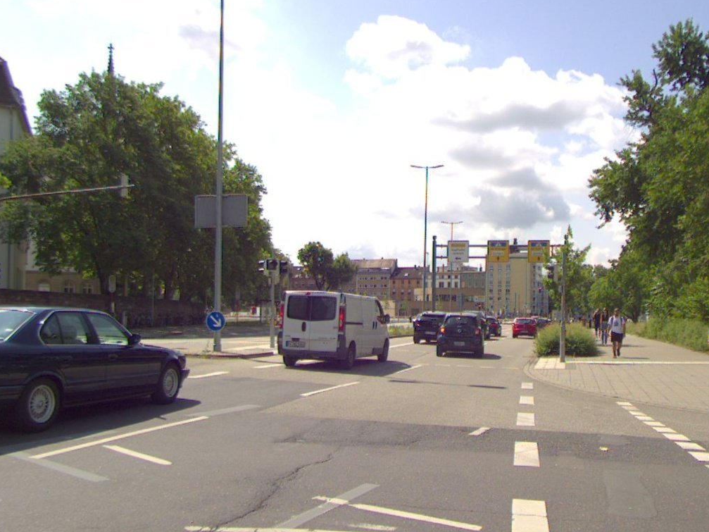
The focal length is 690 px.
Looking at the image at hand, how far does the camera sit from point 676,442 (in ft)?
25.1

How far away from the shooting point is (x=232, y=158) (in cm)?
5702

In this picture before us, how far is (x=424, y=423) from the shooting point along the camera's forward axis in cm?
880

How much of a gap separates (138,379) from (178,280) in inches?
2735

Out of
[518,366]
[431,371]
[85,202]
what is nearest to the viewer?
[431,371]

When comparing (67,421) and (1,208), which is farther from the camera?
(1,208)

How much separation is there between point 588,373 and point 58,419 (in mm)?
12502

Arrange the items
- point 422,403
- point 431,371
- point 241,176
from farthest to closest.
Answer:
1. point 241,176
2. point 431,371
3. point 422,403

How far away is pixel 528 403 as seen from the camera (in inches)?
447

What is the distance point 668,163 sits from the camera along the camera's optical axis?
26.7 metres

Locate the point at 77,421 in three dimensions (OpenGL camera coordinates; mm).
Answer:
(-3339, -1802, -8391)

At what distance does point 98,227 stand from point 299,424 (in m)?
38.2

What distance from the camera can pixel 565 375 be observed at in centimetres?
1629

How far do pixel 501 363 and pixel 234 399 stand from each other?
35.6ft

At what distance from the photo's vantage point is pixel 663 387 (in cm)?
1384

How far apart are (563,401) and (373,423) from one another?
4.46 metres

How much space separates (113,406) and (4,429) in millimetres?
2277

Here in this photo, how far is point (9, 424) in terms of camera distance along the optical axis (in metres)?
7.55

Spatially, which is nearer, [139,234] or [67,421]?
[67,421]

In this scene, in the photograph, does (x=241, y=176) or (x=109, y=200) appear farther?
(x=241, y=176)

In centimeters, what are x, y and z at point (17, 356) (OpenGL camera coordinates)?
(-370, -96, -768)

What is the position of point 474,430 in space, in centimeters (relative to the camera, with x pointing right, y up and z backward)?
(149, -196, -847)

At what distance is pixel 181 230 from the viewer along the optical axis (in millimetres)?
47764
